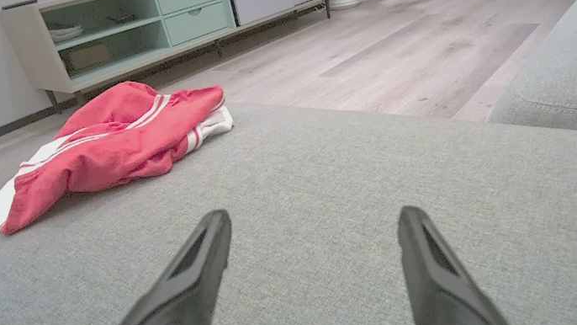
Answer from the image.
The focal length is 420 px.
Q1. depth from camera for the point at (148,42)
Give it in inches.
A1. 88.1 in

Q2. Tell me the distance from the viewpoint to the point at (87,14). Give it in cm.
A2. 210.0 cm

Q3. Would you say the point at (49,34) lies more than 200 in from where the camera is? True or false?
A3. false

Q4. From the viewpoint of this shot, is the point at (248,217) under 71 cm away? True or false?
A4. true

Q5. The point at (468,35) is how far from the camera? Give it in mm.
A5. 2049 mm

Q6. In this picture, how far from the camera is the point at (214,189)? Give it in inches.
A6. 13.8 in

